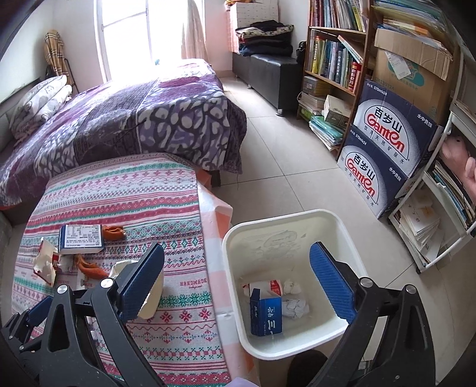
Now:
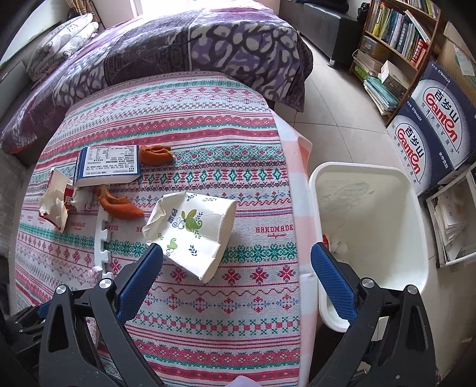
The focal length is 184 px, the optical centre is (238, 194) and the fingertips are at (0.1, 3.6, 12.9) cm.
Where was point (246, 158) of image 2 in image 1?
[172, 232]
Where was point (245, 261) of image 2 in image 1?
[175, 306]
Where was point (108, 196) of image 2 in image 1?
[83, 262]
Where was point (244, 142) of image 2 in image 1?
[172, 219]
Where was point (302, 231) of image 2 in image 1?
[215, 282]
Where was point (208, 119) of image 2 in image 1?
[148, 201]
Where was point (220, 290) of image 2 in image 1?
[160, 326]
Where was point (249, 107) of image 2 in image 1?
[180, 186]
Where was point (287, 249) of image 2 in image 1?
[203, 297]
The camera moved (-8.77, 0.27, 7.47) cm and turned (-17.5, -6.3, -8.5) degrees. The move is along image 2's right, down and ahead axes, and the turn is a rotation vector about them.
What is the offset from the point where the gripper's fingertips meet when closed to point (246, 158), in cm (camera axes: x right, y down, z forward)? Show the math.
Same point in image 1: (172, 232)
Lens distortion: too large to triangulate
Depth ~ 22.7 cm
Right of the camera = (x - centre x) * depth / focal length = (246 - 238) * 22.7 / 184 = 1.0 cm
Down from the camera = (y - centre y) * depth / focal length = (158 - 194) * 22.7 / 184 = -4.4 cm
Offset = (right, down, depth) - fingertips = (1.0, -4.4, 22.7) - (0.1, 3.6, 12.9) = (0.9, -8.0, 9.8) cm
Is that point where the fingertips would close? no
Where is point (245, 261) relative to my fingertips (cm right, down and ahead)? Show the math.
Same point in image 1: (175, 306)
Lens distortion: too large to triangulate
Depth ~ 18.2 cm
Right of the camera ~ 0.8 cm
Down from the camera ~ 7.0 cm
Offset = (right, down, depth) - fingertips = (0.8, 7.0, 18.2) - (0.1, 3.6, 12.9) = (0.7, 3.4, 5.3) cm
Is that point where the fingertips would close? no
